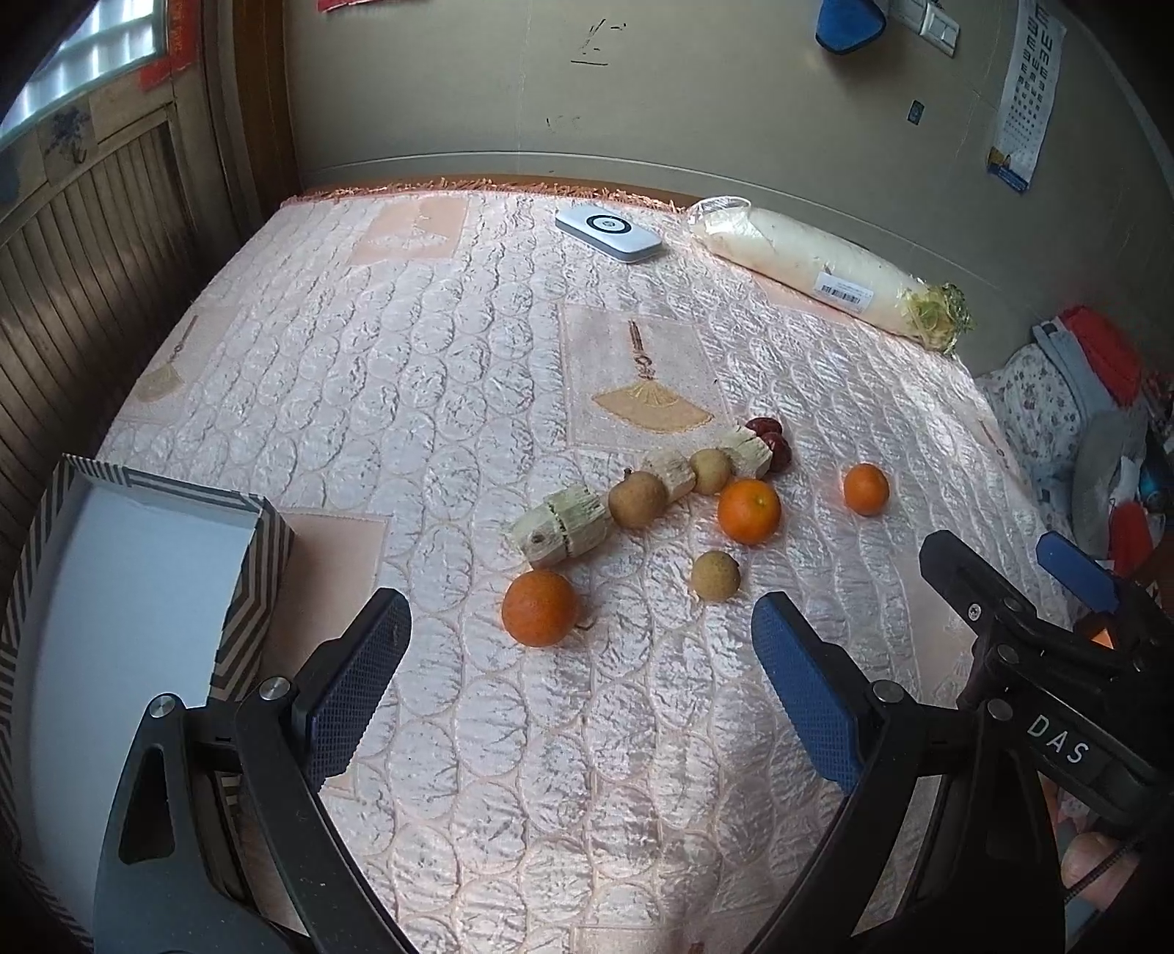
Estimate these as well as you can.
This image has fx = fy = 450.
Width of the small orange located at x=540, y=607 greater than 7cm? Reply YES or NO.
Answer: NO
The small orange located at x=540, y=607 is how far from the dark red fruit located at x=780, y=452, in cm? Leave out the unit.
Answer: 16.4
Tell me the distance from the viewpoint to the small orange located at x=540, y=607. Give it in cm. Leave out the unit.
Answer: 17.1
